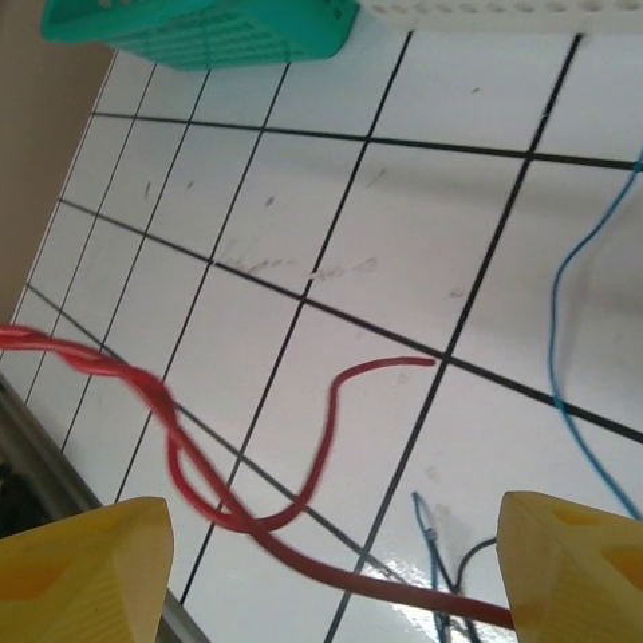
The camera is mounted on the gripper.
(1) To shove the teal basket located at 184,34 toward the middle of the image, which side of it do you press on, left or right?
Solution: left
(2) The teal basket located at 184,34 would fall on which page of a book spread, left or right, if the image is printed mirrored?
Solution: right
